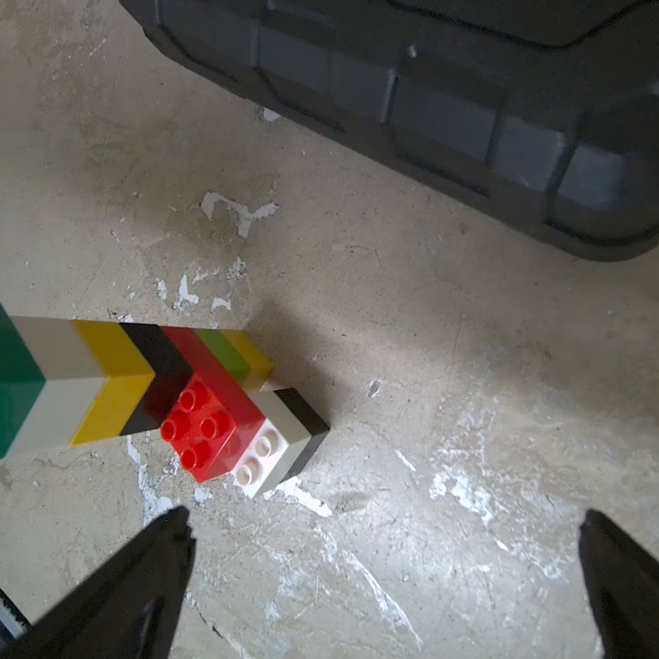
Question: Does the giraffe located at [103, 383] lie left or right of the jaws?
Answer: left

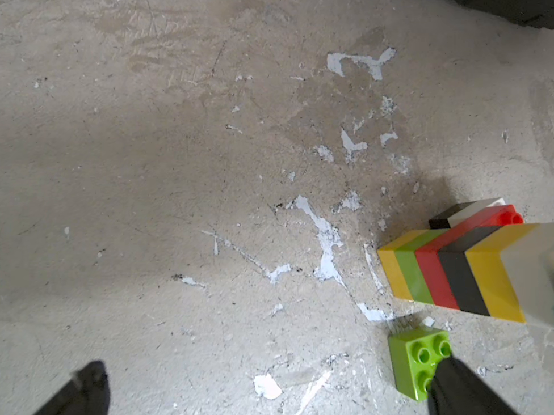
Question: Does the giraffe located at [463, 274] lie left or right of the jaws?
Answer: right

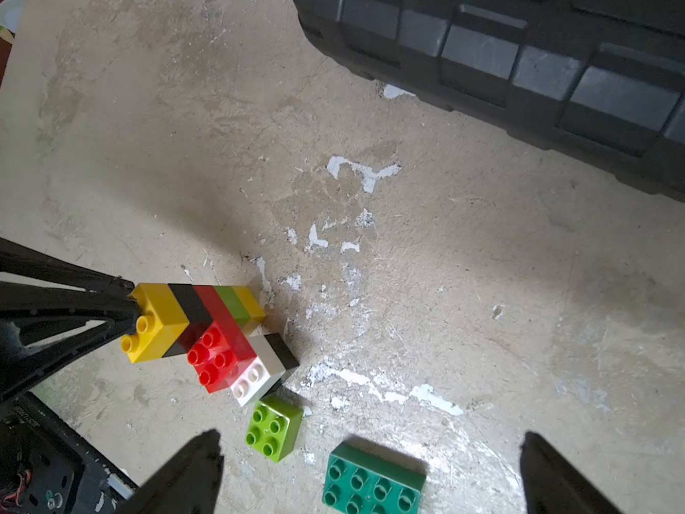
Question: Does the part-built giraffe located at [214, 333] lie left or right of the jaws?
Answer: left

